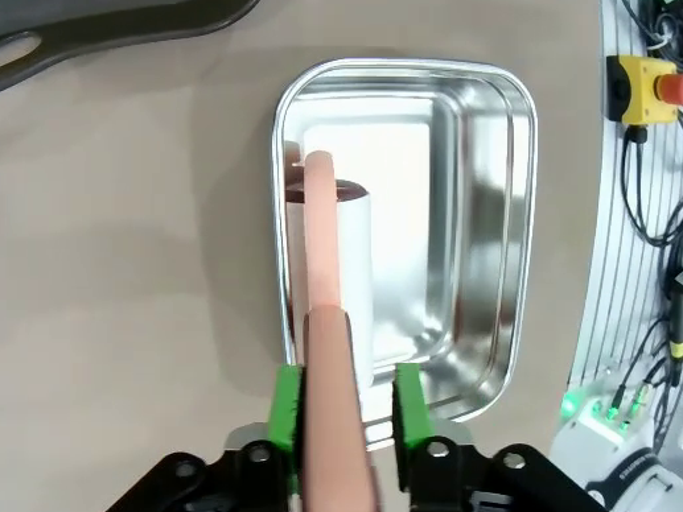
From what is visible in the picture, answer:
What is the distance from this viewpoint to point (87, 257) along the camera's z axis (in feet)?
0.691

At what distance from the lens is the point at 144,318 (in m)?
0.230

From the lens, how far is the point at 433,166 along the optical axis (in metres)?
0.262

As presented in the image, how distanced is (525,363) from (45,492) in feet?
1.136

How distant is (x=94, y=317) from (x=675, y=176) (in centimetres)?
71.9

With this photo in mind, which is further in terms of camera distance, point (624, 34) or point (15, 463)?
point (624, 34)

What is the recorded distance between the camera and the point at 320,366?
0.464 feet

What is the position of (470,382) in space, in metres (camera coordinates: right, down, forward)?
(0.076, 0.074, 0.268)

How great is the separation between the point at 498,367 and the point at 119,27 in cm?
25.7

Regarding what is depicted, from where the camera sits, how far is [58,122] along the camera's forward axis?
18.8 centimetres

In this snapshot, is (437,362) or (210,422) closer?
(210,422)

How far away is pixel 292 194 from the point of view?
0.198m

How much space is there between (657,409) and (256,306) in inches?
30.91

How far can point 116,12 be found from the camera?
0.177 m

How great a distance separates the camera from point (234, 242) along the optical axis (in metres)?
0.235

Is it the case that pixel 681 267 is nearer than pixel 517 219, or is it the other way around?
pixel 517 219

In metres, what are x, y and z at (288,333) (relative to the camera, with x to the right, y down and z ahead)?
(-0.023, 0.033, 0.205)

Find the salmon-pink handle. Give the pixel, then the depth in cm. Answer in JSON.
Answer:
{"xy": [334, 470], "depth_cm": 10.6}
